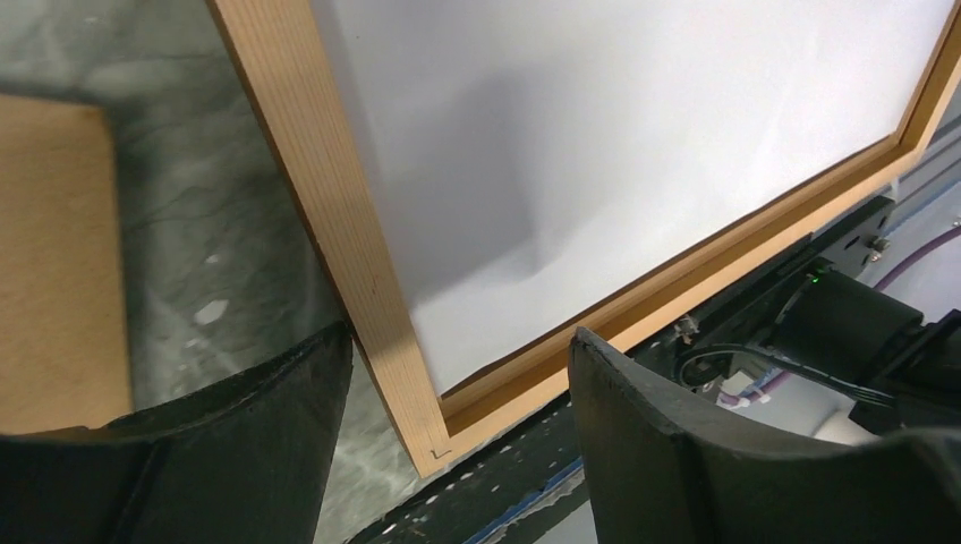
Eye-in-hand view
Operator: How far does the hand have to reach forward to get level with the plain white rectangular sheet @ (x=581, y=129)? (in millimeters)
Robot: 53 millimeters along the approach axis.
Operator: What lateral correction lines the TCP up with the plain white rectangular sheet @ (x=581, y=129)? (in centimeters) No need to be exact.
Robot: Maybe 4 centimeters right.
